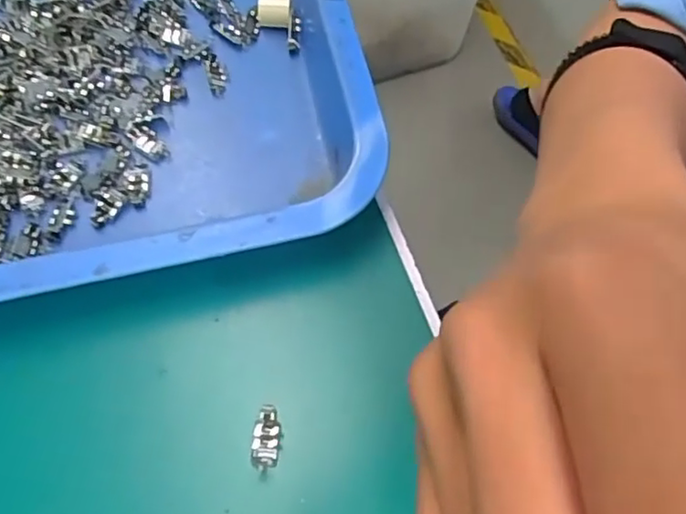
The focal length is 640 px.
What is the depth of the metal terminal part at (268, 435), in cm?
27.9
